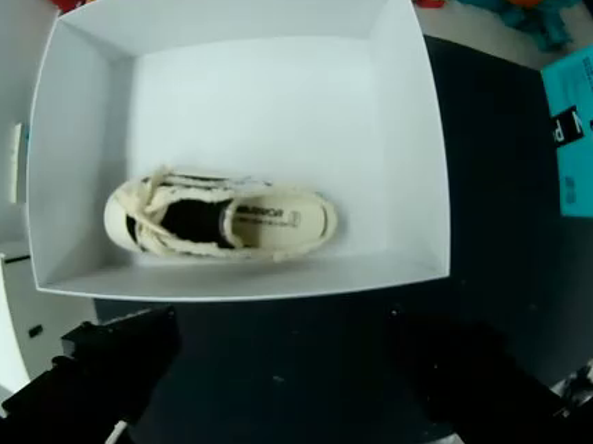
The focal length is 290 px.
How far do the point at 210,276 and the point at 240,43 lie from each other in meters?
0.294

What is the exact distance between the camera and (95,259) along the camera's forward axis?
0.304m

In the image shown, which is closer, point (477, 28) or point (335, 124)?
point (335, 124)

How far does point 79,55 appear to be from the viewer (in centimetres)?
23.8

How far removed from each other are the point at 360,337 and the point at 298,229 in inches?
6.75

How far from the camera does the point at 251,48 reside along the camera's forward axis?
329 millimetres

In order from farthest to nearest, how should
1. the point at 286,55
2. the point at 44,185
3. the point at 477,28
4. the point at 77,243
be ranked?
1. the point at 477,28
2. the point at 286,55
3. the point at 77,243
4. the point at 44,185

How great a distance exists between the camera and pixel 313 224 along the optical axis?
31.0cm

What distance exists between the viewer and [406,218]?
292mm

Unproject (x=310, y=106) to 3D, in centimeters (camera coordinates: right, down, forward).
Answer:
(1.9, -14.1, 33.8)

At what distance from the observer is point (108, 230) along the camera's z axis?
28.9 cm

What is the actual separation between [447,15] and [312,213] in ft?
5.131

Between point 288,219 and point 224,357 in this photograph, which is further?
point 224,357

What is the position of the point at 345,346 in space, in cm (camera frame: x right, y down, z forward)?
(6.6, 16.4, 35.6)

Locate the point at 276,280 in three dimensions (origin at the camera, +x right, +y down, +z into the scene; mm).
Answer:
(-17, 51, 252)

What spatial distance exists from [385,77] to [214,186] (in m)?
0.233

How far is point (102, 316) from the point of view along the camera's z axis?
33.4 centimetres

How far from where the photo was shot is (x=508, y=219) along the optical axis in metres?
0.367

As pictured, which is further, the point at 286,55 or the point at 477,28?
the point at 477,28

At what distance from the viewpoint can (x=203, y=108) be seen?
1.081ft

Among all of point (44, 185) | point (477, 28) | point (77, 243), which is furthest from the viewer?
point (477, 28)

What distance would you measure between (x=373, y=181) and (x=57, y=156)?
37.1 cm

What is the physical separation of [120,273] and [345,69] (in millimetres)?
371
